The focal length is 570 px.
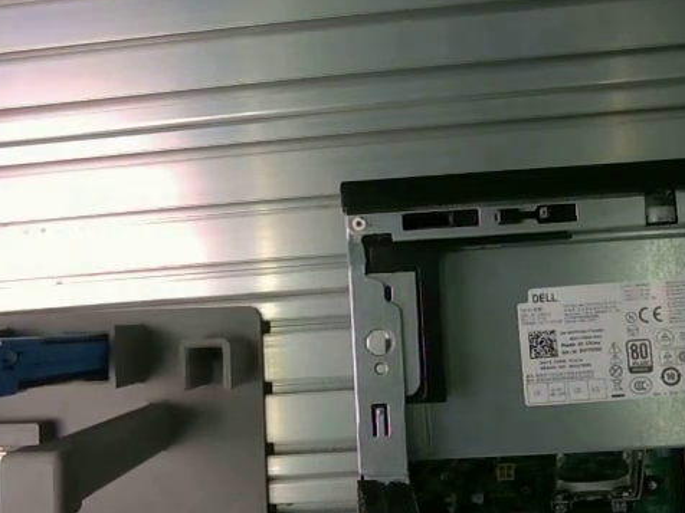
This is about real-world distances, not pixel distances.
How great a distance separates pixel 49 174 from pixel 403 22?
0.261 meters

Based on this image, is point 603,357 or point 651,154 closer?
point 603,357

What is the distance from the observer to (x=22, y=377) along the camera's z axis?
0.848 ft

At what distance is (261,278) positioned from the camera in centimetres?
37.6

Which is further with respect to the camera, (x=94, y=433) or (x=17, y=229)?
(x=17, y=229)

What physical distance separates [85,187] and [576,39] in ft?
1.119

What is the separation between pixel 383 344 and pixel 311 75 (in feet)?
0.806

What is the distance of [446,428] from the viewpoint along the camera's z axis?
204mm

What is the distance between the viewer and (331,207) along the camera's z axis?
37.7 centimetres

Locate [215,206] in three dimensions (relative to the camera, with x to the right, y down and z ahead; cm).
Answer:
(-8.5, -3.3, 38.3)

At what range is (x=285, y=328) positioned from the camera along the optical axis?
372 millimetres

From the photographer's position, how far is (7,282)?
389 millimetres

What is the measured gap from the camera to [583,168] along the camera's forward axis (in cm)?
19.9

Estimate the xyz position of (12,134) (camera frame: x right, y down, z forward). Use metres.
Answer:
(-0.229, -0.085, 0.398)

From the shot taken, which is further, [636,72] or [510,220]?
[636,72]

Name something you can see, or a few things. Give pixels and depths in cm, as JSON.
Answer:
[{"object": "fixture", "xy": [101, 457], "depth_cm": 26.9}]

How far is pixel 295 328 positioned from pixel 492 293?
0.188m

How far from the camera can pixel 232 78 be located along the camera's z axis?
0.390 metres
